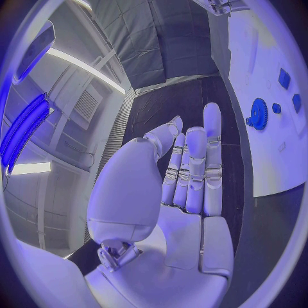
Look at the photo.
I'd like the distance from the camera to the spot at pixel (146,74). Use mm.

Around 1116 mm

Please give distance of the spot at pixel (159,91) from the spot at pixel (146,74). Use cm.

Around 29.5 cm

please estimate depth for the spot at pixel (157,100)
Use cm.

Around 117.7 cm

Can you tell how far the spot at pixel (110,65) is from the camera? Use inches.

Around 79.5 in

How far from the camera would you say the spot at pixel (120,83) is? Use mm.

Around 2380 mm

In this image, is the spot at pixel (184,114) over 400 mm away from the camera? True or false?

True

